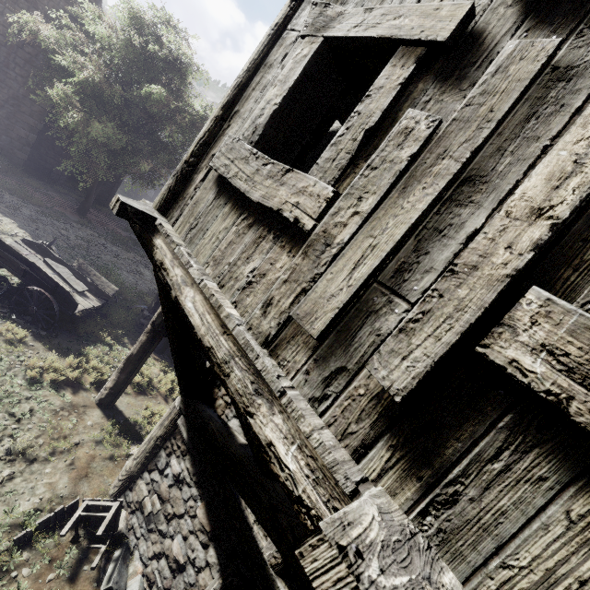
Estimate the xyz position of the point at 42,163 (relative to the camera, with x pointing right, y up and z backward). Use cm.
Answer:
(-1643, 856, -1922)

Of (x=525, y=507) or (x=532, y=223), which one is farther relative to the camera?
(x=532, y=223)

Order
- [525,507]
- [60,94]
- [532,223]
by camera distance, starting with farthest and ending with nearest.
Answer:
[60,94] → [532,223] → [525,507]

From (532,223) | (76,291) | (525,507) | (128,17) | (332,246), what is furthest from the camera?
(128,17)

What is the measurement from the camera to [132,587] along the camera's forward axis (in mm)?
4387

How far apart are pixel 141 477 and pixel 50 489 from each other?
4.63 ft

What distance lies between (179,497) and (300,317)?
467 cm

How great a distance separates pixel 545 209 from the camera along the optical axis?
109cm

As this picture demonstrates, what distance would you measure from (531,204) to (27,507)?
7044mm

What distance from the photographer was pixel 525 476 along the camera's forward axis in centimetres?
97

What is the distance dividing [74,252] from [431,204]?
50.4ft

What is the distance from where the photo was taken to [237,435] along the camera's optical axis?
3.35 meters

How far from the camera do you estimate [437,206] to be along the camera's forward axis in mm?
1386

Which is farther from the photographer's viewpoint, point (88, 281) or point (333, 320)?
point (88, 281)

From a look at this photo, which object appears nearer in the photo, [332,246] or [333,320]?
[333,320]

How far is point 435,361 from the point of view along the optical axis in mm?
1110

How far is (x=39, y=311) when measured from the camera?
7.70m

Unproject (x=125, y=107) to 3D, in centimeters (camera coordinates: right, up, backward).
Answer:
(-791, 877, -1380)

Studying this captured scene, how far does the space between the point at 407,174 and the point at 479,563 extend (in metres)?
1.59

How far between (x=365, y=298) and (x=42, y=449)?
6889mm

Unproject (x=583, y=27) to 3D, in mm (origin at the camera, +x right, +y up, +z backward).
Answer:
(1219, 1133, -1248)

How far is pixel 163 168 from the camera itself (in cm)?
1467

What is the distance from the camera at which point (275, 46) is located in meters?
2.53
